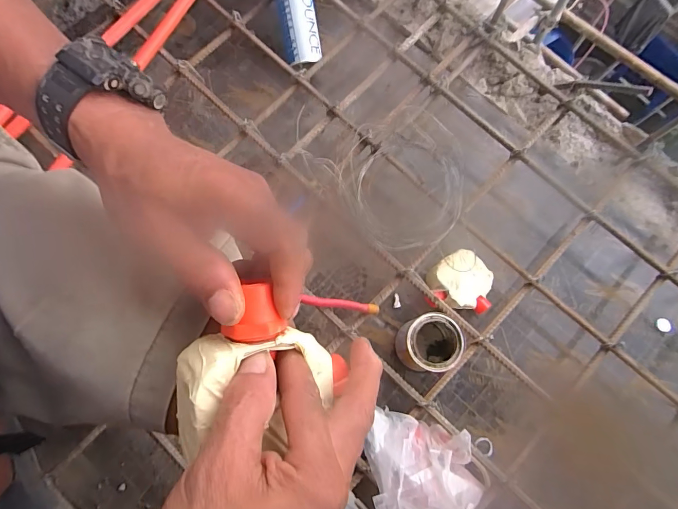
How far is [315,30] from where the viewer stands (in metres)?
0.735

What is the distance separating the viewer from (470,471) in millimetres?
552

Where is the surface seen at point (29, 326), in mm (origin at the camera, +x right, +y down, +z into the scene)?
(-218, 51, 267)

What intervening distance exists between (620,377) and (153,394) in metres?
0.717

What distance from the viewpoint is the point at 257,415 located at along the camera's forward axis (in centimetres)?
18.2

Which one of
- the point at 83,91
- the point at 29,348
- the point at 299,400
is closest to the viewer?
the point at 299,400

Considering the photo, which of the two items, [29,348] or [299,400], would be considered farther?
[29,348]

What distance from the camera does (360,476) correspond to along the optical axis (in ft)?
1.790

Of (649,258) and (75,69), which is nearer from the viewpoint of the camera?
(75,69)

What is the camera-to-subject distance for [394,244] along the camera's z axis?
2.064 ft

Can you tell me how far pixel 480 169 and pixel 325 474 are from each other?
0.713 metres

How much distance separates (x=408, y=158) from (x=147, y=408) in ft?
2.112

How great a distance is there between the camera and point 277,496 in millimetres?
161

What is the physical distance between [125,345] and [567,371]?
662 mm

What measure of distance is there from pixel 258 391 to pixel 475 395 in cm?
53.1

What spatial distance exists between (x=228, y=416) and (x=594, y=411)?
26.52 inches

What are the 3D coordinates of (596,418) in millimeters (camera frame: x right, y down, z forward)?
(413, 264, 625)

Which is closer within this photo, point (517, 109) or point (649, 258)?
point (649, 258)

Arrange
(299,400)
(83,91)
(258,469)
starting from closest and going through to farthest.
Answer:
(258,469)
(299,400)
(83,91)

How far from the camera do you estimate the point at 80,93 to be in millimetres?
219

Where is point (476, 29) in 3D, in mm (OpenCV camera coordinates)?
(250, -408, 740)

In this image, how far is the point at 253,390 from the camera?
0.618 ft

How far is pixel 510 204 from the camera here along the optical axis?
0.728 m
